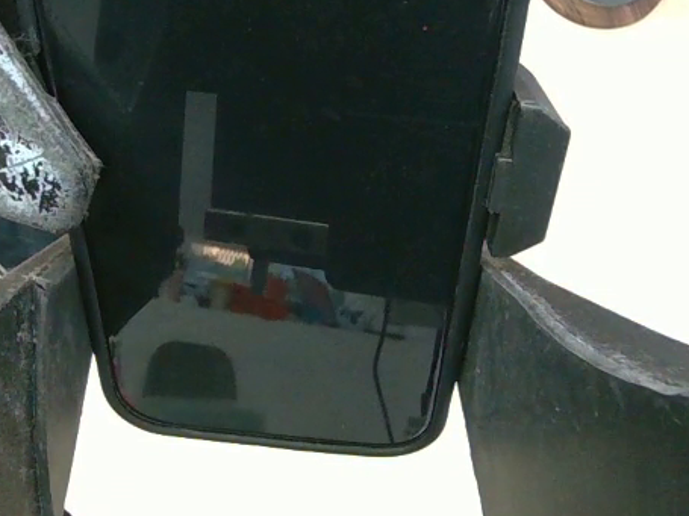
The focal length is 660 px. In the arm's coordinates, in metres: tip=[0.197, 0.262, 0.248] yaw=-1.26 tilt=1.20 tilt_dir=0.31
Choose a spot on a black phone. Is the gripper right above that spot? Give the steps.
Black phone: pixel (279, 34)
Spot straight below the gripper: (273, 239)
Error right in the picture ≈ 0.001 m
Error up in the picture ≈ 0.017 m
Picture right, in the arm's axes = (cos(yaw), sin(yaw)) = (cos(-1.26), sin(-1.26)) = (0.306, -0.952)
Picture up, in the arm's axes = (-sin(yaw), cos(yaw)) = (0.952, 0.306)
Move = error right × picture right + error up × picture up = 0.001 × (0.306, -0.952) + 0.017 × (0.952, 0.306) = (0.016, 0.004) m
Target = tip + move = (0.197, 0.262) + (0.016, 0.004) = (0.213, 0.266) m
Length of the move = √(0.016² + 0.004²) = 0.016 m
Lined up (within 0.02 m)? 0.016 < 0.02, so yes
